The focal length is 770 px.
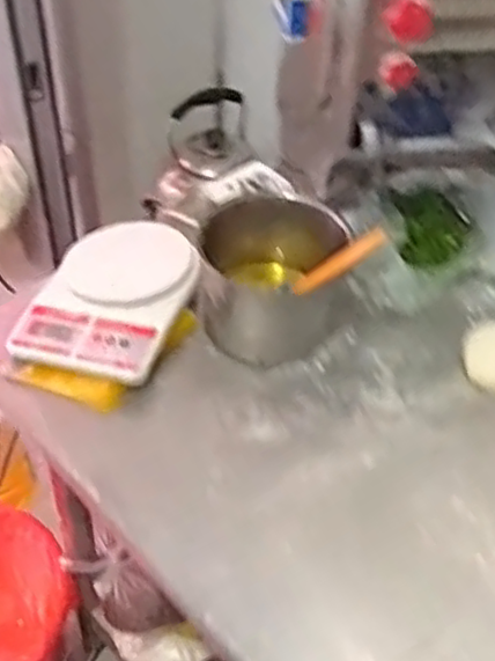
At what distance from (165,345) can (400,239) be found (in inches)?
12.36

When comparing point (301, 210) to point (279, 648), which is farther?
point (301, 210)

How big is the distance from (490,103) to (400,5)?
0.28 metres

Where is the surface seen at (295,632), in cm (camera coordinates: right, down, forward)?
(3.9, 24.8, 60.8)

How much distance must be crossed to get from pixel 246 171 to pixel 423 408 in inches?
13.98

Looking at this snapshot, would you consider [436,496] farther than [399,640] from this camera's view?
Yes

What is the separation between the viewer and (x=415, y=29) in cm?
68.7

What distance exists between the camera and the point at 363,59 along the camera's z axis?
715mm

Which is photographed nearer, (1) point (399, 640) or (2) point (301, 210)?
(1) point (399, 640)

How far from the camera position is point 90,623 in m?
1.18

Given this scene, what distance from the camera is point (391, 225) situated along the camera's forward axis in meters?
0.88

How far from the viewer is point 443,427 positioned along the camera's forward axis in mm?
752

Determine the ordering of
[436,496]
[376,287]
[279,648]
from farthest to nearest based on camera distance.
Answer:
[376,287] → [436,496] → [279,648]

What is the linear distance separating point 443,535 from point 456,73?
513 mm

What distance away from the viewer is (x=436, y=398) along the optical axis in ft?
2.57

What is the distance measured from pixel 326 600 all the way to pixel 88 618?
673 mm

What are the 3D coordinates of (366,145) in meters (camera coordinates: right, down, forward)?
(0.115, -0.177, 0.785)

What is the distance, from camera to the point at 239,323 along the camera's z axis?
30.76 inches

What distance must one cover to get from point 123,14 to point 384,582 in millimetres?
1199

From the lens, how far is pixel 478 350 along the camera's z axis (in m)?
0.83

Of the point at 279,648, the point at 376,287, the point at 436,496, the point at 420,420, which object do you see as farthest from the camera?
the point at 376,287

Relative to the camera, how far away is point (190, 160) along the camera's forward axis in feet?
4.59

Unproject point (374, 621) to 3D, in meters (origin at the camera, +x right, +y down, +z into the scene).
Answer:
(0.104, 0.239, 0.611)
